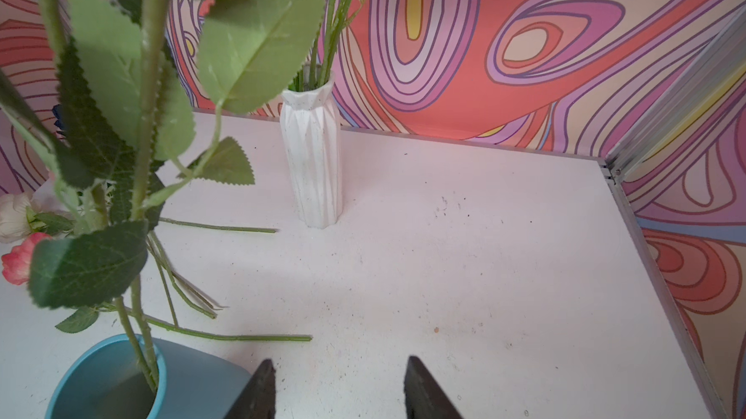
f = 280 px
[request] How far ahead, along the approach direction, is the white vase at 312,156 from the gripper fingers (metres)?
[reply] Close to 0.313 metres.
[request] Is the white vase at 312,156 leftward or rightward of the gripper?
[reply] The white vase at 312,156? left.
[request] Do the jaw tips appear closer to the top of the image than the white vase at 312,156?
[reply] No.
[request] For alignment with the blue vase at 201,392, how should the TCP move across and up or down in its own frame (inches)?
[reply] Go 4.2 inches left and 5.0 inches down.
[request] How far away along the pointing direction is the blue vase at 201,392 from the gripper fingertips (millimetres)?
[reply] Close to 74 millimetres.
